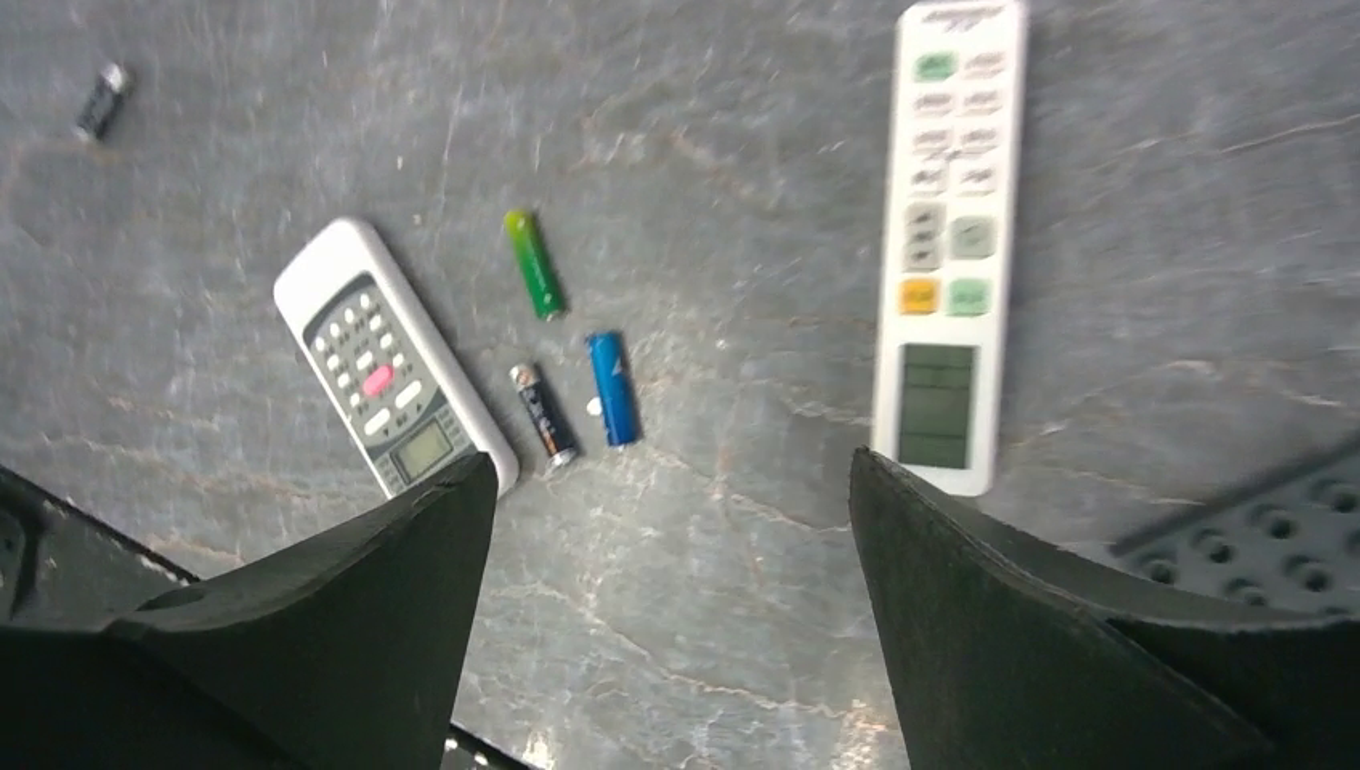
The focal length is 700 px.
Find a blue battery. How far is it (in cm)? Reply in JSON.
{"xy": [602, 344], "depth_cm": 25.6}
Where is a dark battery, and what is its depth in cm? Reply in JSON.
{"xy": [550, 424], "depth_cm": 26.5}
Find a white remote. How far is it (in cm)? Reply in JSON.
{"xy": [961, 36], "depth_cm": 20.6}
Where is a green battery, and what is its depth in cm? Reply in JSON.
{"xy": [522, 228], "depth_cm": 26.5}
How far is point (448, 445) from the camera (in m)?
0.269
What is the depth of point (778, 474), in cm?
24.6
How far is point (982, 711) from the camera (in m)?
0.084
